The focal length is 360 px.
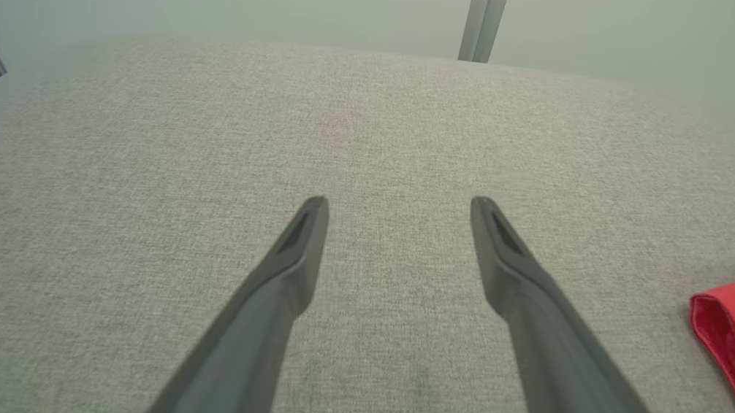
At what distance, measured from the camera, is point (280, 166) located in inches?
8.87

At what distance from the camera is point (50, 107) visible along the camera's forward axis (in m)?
0.260

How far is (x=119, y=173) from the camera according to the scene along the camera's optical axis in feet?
0.704

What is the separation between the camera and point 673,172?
0.251 m

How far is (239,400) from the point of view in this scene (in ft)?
0.205

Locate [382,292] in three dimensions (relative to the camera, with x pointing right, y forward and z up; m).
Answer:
(0.007, 0.172, -0.041)

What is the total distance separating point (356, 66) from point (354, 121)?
10.7 centimetres

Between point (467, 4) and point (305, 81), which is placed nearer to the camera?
point (305, 81)

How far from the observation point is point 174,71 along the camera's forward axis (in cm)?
30.6

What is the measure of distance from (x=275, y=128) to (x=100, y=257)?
0.127 m

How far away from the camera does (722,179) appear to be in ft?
0.826

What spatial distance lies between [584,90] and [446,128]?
0.188 meters

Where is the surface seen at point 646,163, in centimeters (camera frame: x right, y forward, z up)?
(21.3, 25.6, 3.2)

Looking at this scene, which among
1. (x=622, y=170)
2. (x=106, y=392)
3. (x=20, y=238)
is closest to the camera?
(x=106, y=392)

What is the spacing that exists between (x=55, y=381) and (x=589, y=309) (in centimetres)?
23.3

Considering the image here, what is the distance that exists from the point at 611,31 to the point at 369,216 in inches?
30.33

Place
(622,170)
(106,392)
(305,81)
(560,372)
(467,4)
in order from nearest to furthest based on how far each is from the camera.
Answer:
(560,372), (106,392), (622,170), (305,81), (467,4)

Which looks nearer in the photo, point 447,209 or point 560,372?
point 560,372

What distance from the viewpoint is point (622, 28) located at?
665 mm

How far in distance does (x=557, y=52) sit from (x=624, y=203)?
62.5cm

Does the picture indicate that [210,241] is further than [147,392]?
Yes

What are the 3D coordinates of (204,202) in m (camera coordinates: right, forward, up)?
(-0.090, 0.202, 0.002)

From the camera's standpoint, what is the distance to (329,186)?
8.49 inches
